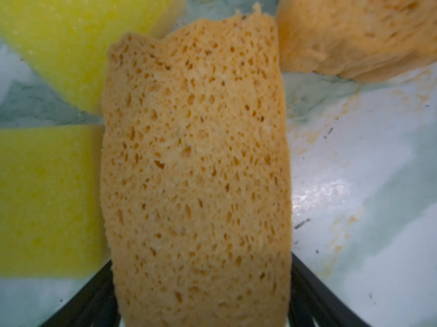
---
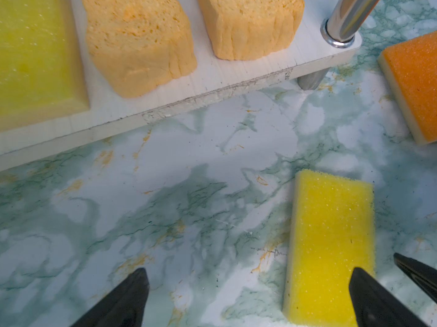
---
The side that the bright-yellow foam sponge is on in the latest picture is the right.
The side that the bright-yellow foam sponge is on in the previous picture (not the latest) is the left.
